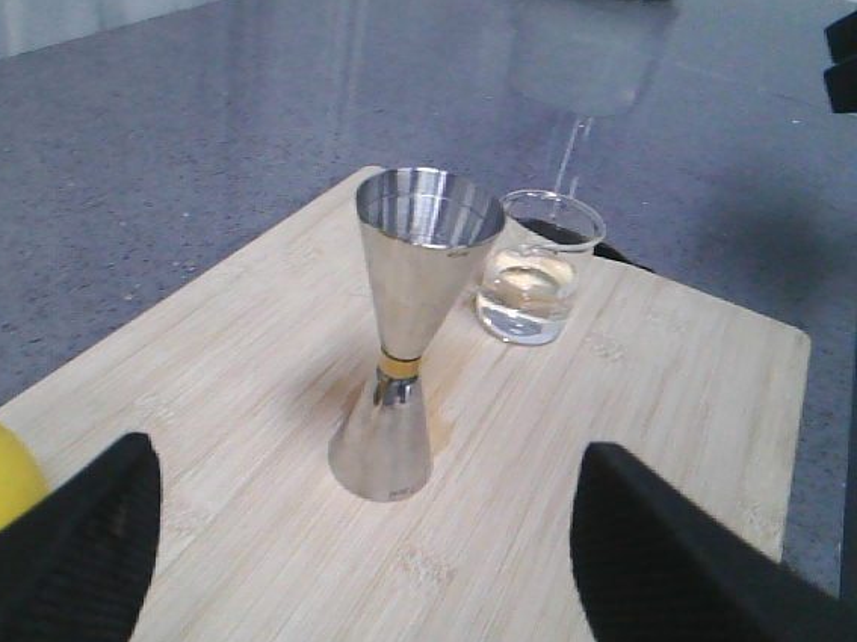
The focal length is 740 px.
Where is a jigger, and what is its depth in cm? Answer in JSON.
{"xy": [431, 225], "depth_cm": 24.8}
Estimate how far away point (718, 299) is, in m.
0.413
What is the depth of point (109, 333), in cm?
35.4
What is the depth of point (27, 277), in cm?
38.1
